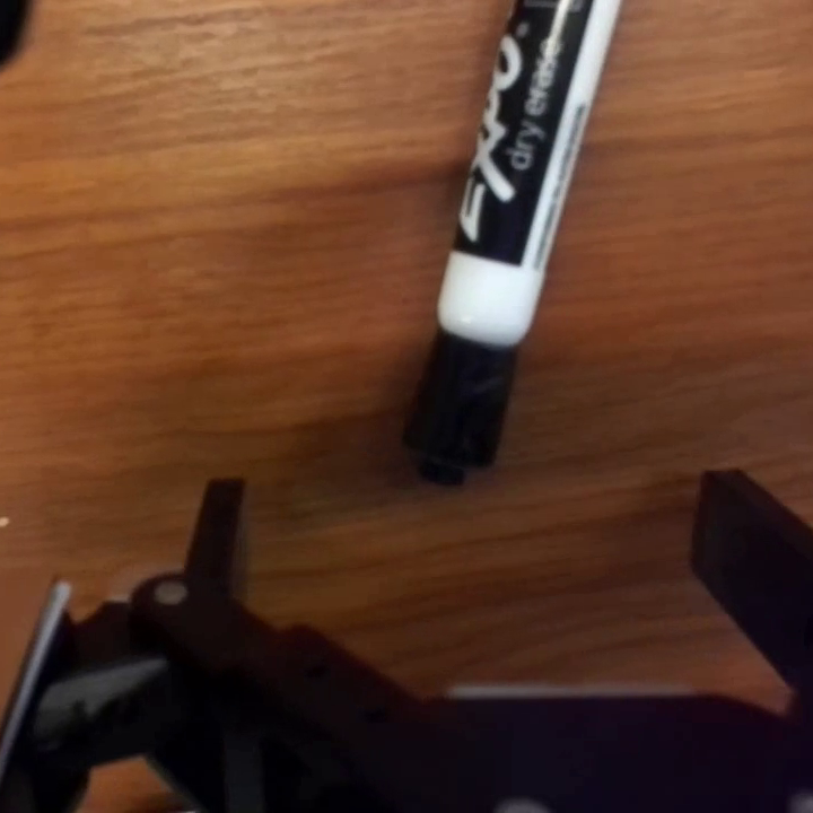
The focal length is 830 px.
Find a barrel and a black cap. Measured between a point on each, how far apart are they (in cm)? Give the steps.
Barrel: pixel (539, 134), depth ≈ 13.9 cm
Black cap: pixel (461, 408), depth ≈ 15.3 cm
Difference across the image ≈ 4.7 cm
Depth difference = 15.3 - 13.9 = 1.4 cm
Distance = √(difference across the image² + depth difference²) = √(4.7² + 1.4²) = 4.9 cm
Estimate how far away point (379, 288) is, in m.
0.160
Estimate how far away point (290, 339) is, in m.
0.164
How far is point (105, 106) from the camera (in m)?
0.158
